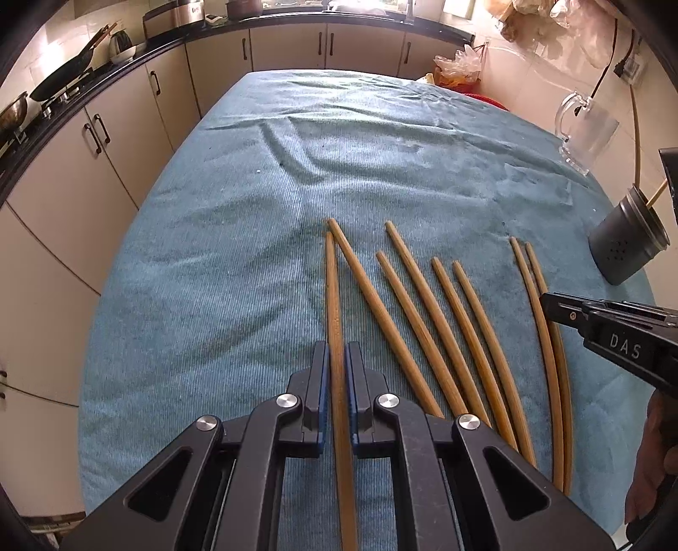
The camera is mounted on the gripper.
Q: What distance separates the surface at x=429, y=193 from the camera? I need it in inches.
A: It's 7.5 inches away.
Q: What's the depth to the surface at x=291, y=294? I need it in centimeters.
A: The surface at x=291, y=294 sits about 14.1 centimeters away.
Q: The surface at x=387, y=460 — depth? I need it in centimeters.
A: The surface at x=387, y=460 sits about 10.4 centimeters away.
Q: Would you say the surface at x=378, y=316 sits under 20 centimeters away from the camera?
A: yes
